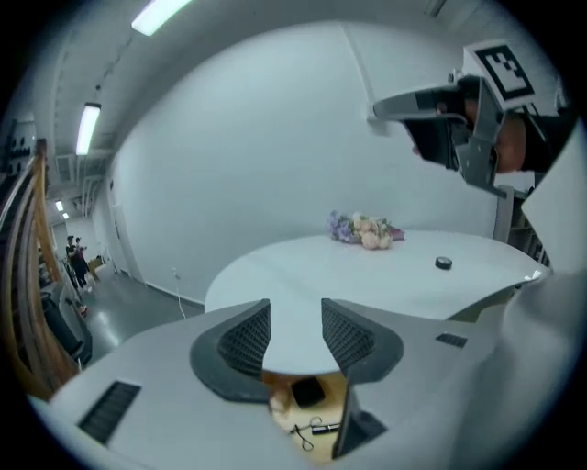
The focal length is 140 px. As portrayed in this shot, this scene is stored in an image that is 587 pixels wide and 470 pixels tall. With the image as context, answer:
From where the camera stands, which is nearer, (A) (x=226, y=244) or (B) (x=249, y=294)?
(B) (x=249, y=294)

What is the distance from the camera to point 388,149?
1.685 ft

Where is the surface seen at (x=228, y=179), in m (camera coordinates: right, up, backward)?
(-0.379, 0.319, -0.727)

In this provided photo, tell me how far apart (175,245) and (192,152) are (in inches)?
31.30

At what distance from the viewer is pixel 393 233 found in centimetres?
48.7

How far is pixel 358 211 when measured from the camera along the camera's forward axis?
2.062 feet

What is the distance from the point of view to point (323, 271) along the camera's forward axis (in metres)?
0.369

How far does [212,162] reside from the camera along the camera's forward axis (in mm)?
720

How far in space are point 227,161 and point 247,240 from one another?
0.488 m

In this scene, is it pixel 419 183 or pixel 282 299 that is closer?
pixel 282 299

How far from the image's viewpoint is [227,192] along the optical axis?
752 mm

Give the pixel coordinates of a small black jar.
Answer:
[445, 263]

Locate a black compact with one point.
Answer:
[307, 394]

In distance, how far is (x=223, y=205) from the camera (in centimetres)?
78.2

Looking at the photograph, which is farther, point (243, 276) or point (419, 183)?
point (419, 183)

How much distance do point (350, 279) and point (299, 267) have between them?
15.2cm

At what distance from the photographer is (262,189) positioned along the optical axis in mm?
702

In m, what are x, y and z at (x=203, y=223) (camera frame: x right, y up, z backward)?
(-0.631, 0.076, -0.858)

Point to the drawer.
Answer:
(341, 397)

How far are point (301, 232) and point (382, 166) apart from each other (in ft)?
1.701
